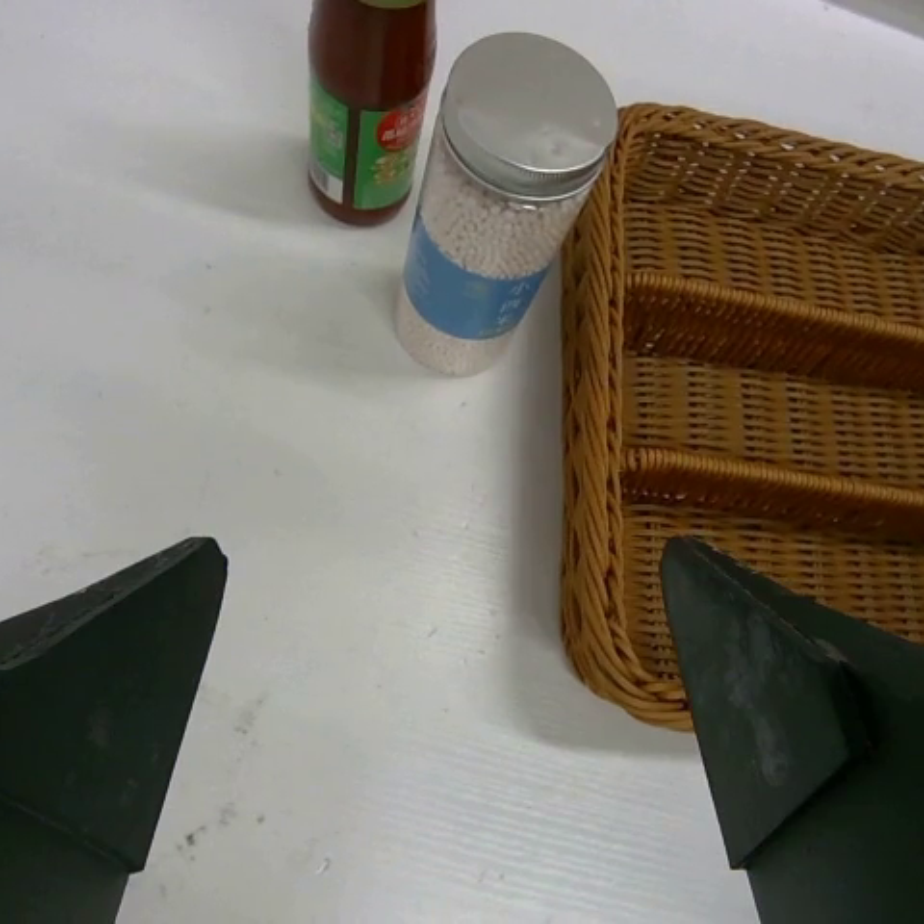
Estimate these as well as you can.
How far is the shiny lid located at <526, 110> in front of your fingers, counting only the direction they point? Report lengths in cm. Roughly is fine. 16 cm
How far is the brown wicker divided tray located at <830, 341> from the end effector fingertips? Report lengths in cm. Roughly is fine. 30 cm
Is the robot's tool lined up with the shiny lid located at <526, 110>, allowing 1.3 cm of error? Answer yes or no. No
